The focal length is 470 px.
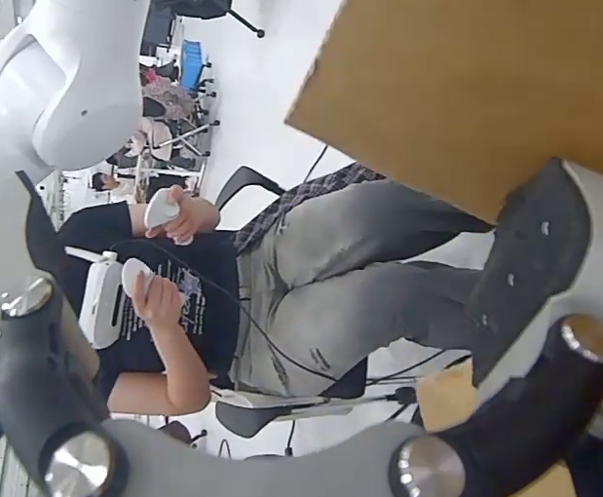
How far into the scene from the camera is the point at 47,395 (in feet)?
0.231

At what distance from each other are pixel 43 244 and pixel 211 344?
2.893 ft

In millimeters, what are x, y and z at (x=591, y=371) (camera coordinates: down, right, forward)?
(17, 41, 71)

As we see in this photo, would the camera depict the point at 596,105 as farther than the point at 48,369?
Yes

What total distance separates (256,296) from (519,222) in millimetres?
898

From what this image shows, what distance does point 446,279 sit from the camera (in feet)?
2.558

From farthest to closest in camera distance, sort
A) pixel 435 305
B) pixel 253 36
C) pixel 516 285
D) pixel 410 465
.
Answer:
pixel 253 36 → pixel 435 305 → pixel 516 285 → pixel 410 465

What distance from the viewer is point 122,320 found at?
0.881 m

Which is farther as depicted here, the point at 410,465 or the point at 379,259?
the point at 379,259

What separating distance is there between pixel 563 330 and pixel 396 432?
30mm

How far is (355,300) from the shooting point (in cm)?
80.9

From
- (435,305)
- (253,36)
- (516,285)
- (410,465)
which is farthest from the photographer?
(253,36)

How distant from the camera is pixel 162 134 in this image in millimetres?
3683

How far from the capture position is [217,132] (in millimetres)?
3742

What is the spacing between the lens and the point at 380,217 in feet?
2.683

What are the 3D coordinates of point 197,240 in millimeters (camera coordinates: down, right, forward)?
(-17, -233, 1029)

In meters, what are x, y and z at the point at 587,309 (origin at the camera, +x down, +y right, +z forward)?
(0.010, 0.045, 0.076)

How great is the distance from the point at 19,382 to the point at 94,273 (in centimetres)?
88.0

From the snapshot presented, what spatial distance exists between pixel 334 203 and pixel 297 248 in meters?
0.117

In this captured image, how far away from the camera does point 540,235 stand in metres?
0.087

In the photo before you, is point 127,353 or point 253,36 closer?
point 127,353

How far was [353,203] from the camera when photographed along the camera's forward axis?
84.7cm
